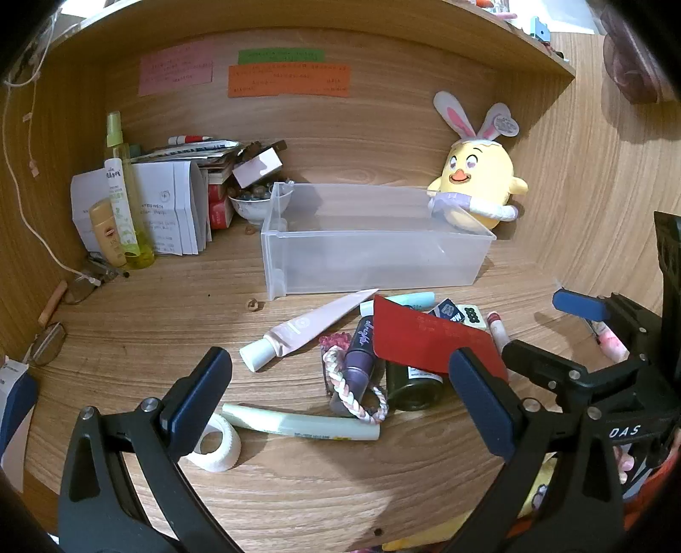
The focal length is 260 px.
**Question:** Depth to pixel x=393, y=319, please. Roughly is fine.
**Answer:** Approximately 18 centimeters.

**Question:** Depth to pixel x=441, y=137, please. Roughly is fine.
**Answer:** Approximately 45 centimeters.

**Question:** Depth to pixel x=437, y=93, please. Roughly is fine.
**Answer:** Approximately 39 centimeters.

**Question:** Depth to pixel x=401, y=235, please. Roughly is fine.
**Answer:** Approximately 25 centimeters.

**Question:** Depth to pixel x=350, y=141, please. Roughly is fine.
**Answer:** Approximately 43 centimeters.

